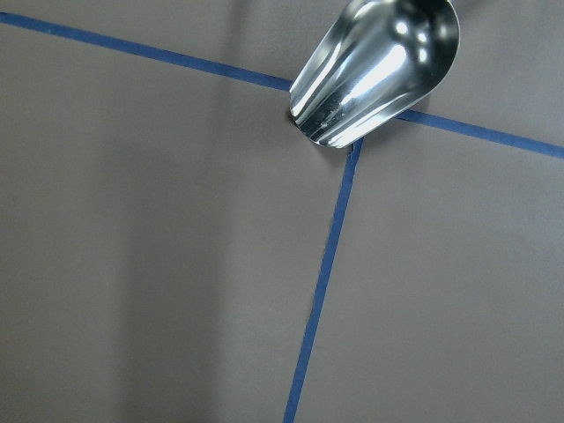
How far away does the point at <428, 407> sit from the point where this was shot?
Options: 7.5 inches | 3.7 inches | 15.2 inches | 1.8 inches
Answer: 15.2 inches
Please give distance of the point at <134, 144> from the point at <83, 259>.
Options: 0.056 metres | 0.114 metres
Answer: 0.114 metres
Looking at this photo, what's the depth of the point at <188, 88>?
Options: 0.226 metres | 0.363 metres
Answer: 0.363 metres
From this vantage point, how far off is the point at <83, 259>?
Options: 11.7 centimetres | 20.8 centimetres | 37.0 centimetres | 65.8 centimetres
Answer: 37.0 centimetres
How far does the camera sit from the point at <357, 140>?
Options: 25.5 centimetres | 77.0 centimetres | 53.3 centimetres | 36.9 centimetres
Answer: 36.9 centimetres
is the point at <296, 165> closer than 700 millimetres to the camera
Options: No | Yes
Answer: Yes
